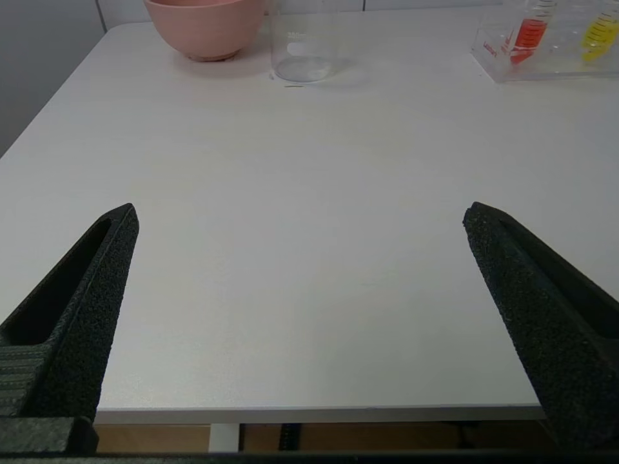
distance camera to the point at (127, 87) = 0.454 m.
depth order the point at (562, 317) vs the point at (420, 274) - farther = The point at (420, 274).
the point at (579, 59) z distance from camera = 0.448 m.
the point at (475, 310) depth value = 0.248 m.
real distance the point at (562, 317) to the point at (167, 394) = 0.186 m.
camera-to-point at (167, 394) distance = 0.209 m.
